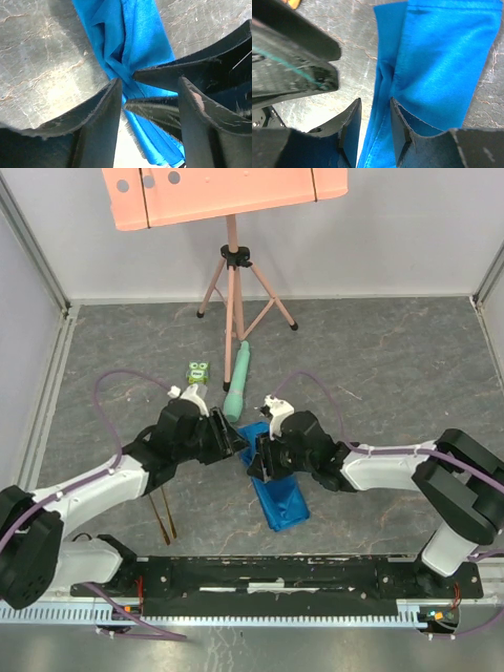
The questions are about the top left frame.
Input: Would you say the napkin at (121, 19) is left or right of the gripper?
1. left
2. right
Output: 1
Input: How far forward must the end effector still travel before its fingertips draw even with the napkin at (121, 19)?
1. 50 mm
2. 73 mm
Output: 2
